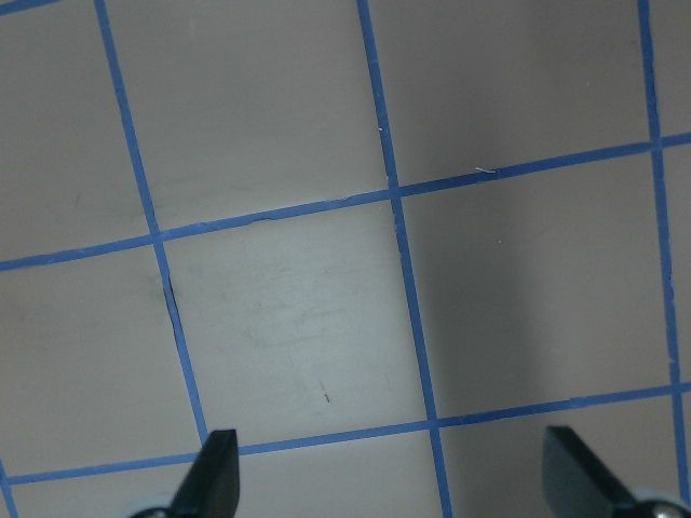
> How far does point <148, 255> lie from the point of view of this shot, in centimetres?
About 50.1 centimetres
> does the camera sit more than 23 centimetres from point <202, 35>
Yes
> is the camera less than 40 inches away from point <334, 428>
Yes
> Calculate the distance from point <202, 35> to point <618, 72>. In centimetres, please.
About 38.0 centimetres
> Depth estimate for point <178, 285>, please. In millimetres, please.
About 504 millimetres
